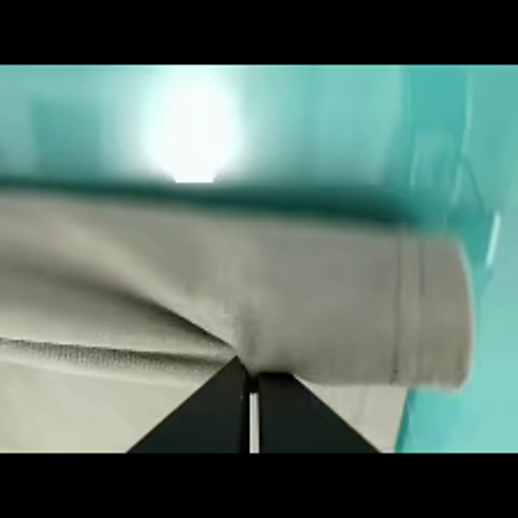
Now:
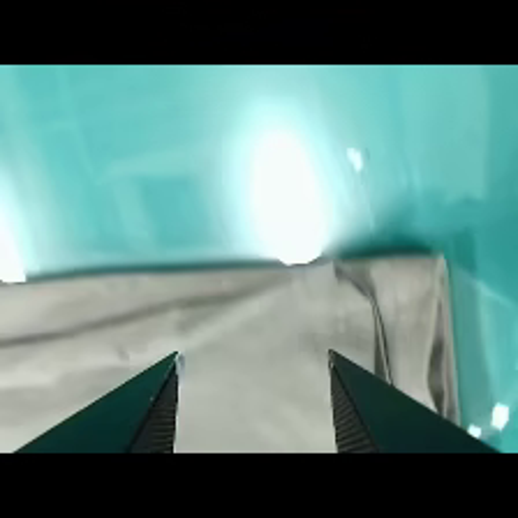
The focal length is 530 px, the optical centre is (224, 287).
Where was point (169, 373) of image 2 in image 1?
on the gripper
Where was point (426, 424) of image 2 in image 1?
on the gripper
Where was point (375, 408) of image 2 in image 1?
on the gripper
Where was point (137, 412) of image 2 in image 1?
on the gripper
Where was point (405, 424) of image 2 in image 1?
on the gripper
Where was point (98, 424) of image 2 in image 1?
on the gripper
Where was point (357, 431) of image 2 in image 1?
on the gripper
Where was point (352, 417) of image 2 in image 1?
on the gripper
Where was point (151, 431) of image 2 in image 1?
on the gripper
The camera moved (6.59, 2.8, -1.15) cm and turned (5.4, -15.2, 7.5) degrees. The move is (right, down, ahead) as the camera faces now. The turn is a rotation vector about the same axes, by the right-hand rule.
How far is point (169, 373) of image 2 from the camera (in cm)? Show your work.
In image 1: it moves with the camera, so can't triangulate
Estimated depth ≈ 14.9 cm
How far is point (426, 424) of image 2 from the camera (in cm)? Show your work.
In image 1: it moves with the camera, so can't triangulate
Estimated depth ≈ 11.6 cm
